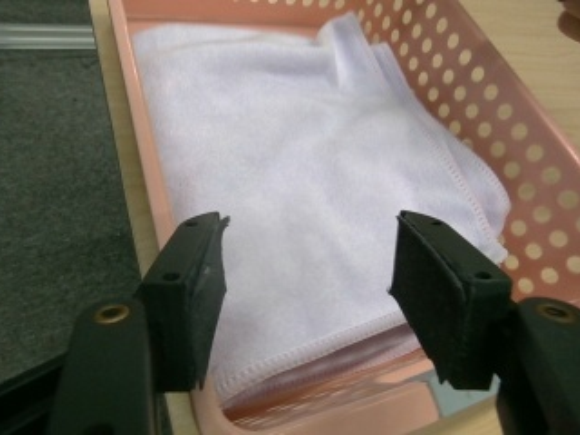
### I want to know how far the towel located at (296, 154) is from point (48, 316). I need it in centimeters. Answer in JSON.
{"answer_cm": 78.5}

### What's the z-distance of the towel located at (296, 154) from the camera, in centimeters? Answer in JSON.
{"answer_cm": 21.2}

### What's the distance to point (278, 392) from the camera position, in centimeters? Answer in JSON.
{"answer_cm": 16.0}

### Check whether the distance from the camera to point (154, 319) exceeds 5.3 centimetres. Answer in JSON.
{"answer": true}

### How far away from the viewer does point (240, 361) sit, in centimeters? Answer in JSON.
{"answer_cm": 14.6}

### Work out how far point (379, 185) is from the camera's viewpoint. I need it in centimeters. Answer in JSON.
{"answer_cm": 21.6}

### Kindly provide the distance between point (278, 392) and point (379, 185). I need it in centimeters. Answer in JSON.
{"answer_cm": 11.7}

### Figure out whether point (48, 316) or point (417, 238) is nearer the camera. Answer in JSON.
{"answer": "point (417, 238)"}

